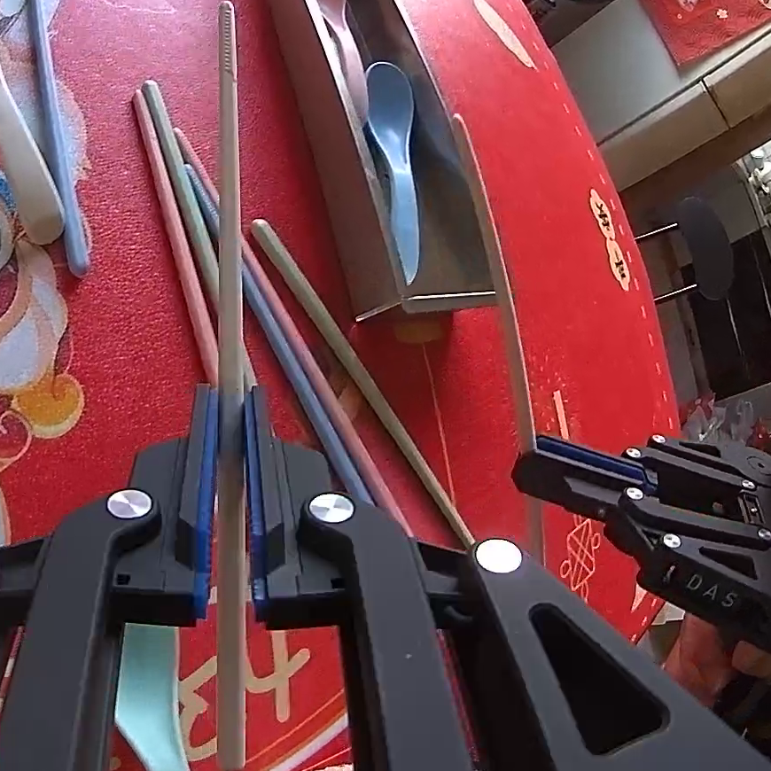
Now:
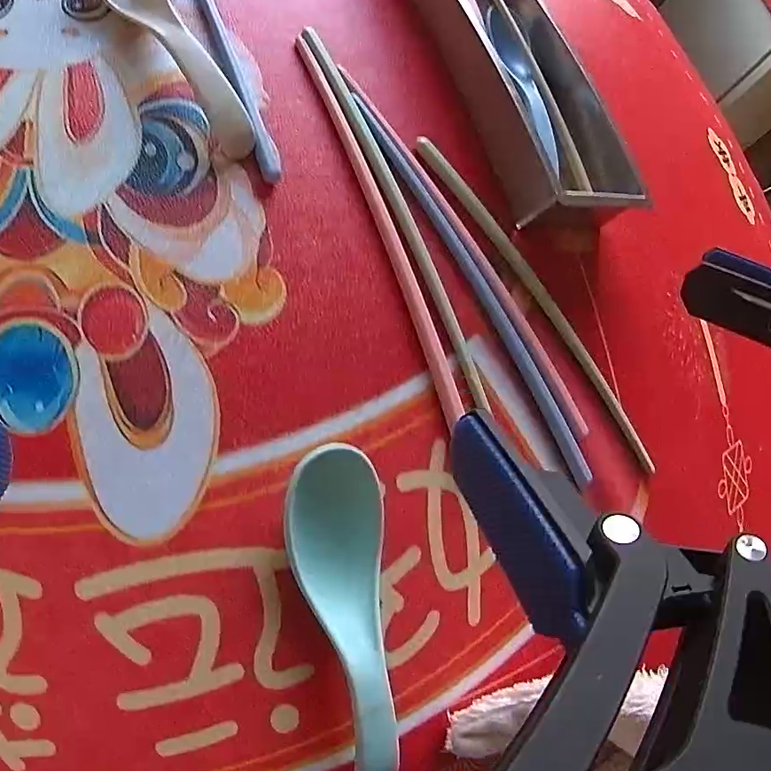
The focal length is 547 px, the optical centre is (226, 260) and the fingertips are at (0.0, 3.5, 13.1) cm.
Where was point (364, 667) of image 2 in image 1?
[165, 767]
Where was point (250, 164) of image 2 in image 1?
[56, 252]
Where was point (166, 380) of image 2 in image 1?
out of view
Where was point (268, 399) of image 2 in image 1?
[60, 516]
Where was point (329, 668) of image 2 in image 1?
[132, 765]
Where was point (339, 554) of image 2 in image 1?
[133, 666]
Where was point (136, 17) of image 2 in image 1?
out of view
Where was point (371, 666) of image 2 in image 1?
[173, 766]
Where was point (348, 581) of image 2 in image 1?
[144, 690]
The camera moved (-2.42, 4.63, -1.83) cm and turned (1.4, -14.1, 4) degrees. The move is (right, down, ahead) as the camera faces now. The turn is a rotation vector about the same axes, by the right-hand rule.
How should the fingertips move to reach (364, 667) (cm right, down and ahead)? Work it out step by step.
Match in image 1: (165, 767)
Lens distortion: too large to triangulate
Estimated depth ≈ 14.2 cm
Right of the camera ≈ 4.6 cm
Down from the camera ≈ 13.7 cm
From the fingertips = (right, down, depth) - fingertips = (4.6, 13.7, 14.2) - (0.0, 3.5, 13.1) = (4.6, 10.2, 1.1) cm
If I closed now, would that point be between the fingertips? no
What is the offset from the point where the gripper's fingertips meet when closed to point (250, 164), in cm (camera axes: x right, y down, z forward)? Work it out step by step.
Match in image 1: (56, 252)
Lens distortion: small
Corrected for the turn = (56, 252) rotated by (-1.4, 14.1, -4) degrees = (196, 272)
Parallax in y = 272 - 164 = 108 px
Pixels from centre = 272 - 260 = 12 px
Depth = (focal length · move down - pixels from centre · move ahead) / parallax = (547 · 4.63 - 12 · (-1.83)) / 108 = (2532.61 - (-21.96)) / 108 = 2554.57 / 108 = 23.7 cm
Right of the camera = (x - centre x) · depth / focal length = (250 - 226) · 23.7 / 547 = 1.0 cm
Down from the camera = (y - centre y) · depth / focal length = (164 - 260) · 23.7 / 547 = -4.2 cm
From the fingertips = (right, down, depth) - fingertips = (1.0, -4.2, 23.7) - (0.0, 3.5, 13.1) = (1.0, -7.7, 10.6) cm
If I closed now, would that point be between the fingertips? no
